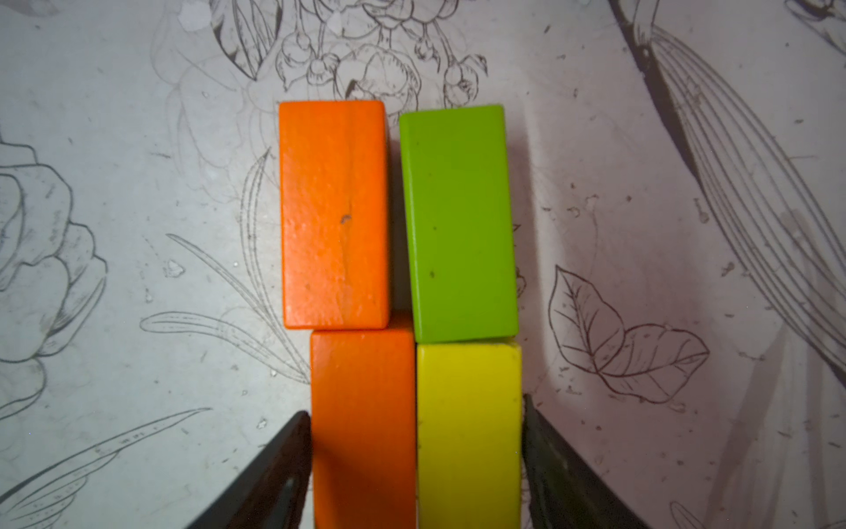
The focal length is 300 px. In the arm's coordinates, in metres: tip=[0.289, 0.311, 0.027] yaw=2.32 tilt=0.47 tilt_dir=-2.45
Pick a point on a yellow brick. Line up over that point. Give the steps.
Yellow brick: pixel (469, 431)
Where the gripper would land: (416, 429)
Gap right in the picture ≈ 0.014 m
Gap up in the picture ≈ 0.005 m
Picture right, in the arm's axes = (cos(yaw), sin(yaw)) = (cos(2.32), sin(2.32)) = (-0.681, 0.732)
Picture up, in the arm's axes = (-sin(yaw), cos(yaw)) = (-0.732, -0.681)
Move = gap right * picture right + gap up * picture up = 0.014 * (-0.681, 0.732) + 0.005 * (-0.732, -0.681) = (-0.013, 0.007) m
Target = tip + move = (0.289, 0.311) + (-0.013, 0.007) = (0.276, 0.318) m
Distance to move = sqrt((-0.013)^2 + 0.007^2) = 0.015 m
Already lined up (within 0.02 m)? 0.015 < 0.02, so yes
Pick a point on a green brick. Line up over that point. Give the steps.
Green brick: pixel (461, 224)
Where the gripper would land: (416, 429)
Gap right in the picture ≈ 0.011 m
Gap up in the picture ≈ 0.059 m
Picture right, in the arm's axes = (cos(yaw), sin(yaw)) = (cos(2.32), sin(2.32)) = (-0.681, 0.732)
Picture up, in the arm's axes = (-sin(yaw), cos(yaw)) = (-0.732, -0.681)
Move = gap right * picture right + gap up * picture up = 0.011 * (-0.681, 0.732) + 0.059 * (-0.732, -0.681) = (-0.051, -0.032) m
Target = tip + move = (0.289, 0.311) + (-0.051, -0.032) = (0.238, 0.279) m
Distance to move = sqrt((-0.051)^2 + (-0.032)^2) = 0.060 m
Already lined up (within 0.02 m)? 0.060 >= 0.02, so no
